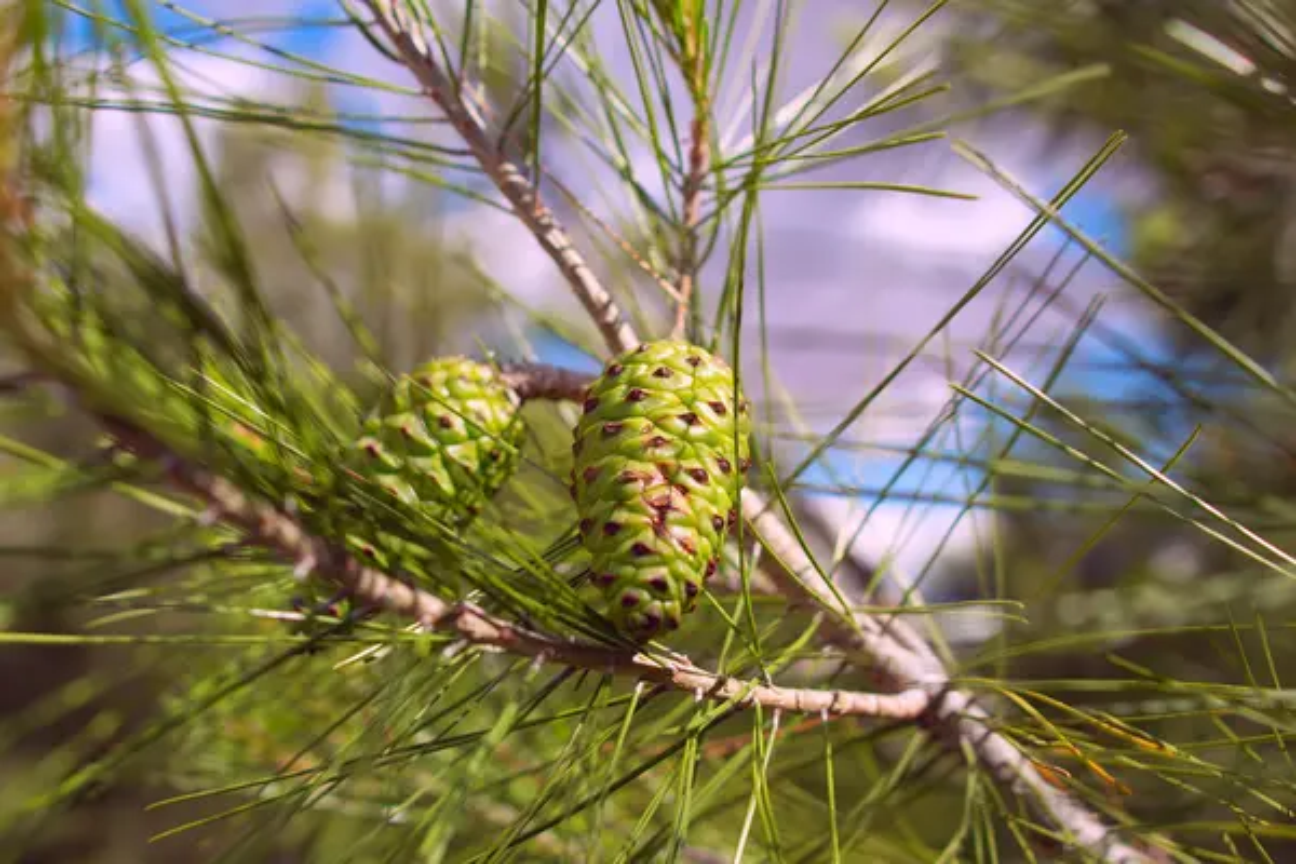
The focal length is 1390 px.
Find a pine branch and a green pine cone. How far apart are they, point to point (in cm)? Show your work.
Pine branch: pixel (482, 623), depth ≈ 28.7 cm
Green pine cone: pixel (659, 480), depth ≈ 30.4 cm
Gap in the image plane ≈ 4.7 cm
Depth gap = 30.4 − 28.7 = 1.7 cm
Total distance = √(gap in the image plane² + depth gap²) = √(4.7² + 1.7²) = 5.0 cm
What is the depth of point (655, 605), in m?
0.295
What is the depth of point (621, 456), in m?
0.308
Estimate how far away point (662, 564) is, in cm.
29.6
